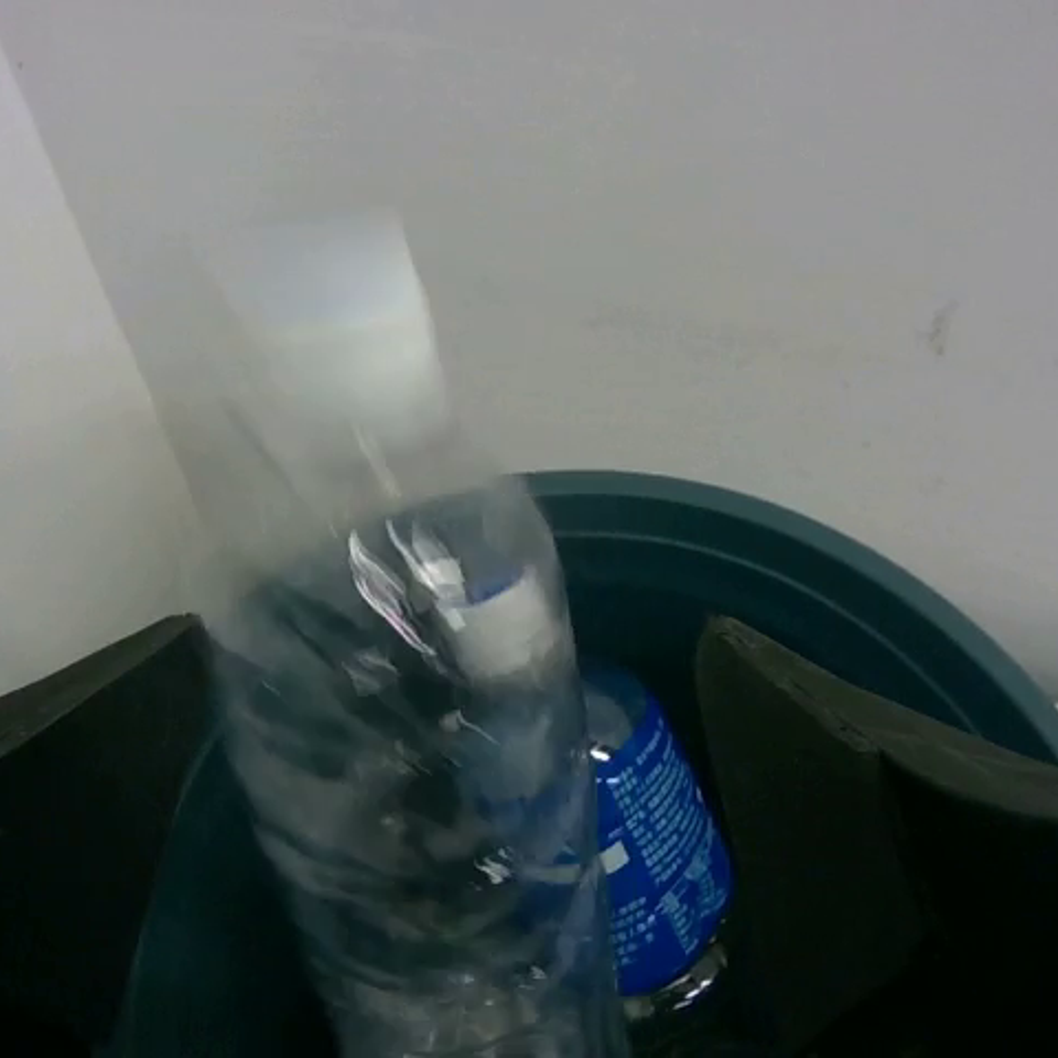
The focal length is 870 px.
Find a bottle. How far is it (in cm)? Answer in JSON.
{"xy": [662, 843], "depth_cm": 22.3}
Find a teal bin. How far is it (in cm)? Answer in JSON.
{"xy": [662, 552], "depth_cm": 24.0}
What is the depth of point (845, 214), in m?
0.31
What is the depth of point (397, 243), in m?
0.37
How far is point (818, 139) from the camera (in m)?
0.29
